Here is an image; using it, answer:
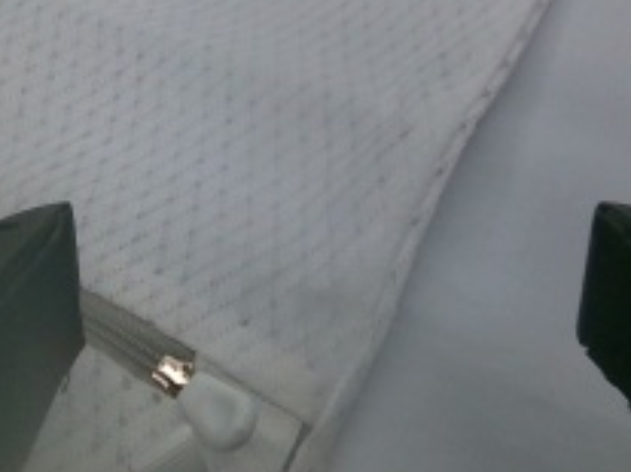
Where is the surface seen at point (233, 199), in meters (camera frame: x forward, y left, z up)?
(0.167, 0.021, 0.009)

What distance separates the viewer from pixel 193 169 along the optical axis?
0.17 metres

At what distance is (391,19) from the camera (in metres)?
0.19

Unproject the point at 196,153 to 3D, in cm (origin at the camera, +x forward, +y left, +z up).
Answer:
(17.3, 3.2, 2.2)

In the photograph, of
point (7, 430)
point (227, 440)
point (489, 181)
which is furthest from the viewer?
point (489, 181)

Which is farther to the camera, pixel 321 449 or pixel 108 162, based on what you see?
pixel 108 162

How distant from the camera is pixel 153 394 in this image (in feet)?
0.47

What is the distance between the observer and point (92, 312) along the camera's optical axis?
151 mm

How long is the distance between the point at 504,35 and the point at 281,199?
80 mm

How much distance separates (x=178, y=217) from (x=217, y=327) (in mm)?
31

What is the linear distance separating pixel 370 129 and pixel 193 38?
60 mm

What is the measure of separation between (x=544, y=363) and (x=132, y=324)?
0.09 meters

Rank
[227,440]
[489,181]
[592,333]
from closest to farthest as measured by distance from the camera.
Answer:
[592,333]
[227,440]
[489,181]

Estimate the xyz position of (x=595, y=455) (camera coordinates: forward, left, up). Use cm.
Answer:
(14.0, -5.6, -4.4)

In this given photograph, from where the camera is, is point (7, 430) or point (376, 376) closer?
point (7, 430)

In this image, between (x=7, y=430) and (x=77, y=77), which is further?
(x=77, y=77)

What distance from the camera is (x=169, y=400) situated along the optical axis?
0.14m

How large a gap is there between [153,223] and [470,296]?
0.256 feet

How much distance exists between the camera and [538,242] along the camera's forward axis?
0.16 meters

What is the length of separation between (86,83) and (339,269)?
0.300 ft

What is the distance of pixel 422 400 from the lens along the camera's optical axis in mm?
146

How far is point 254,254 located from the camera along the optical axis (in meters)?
0.16

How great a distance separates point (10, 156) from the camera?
174mm
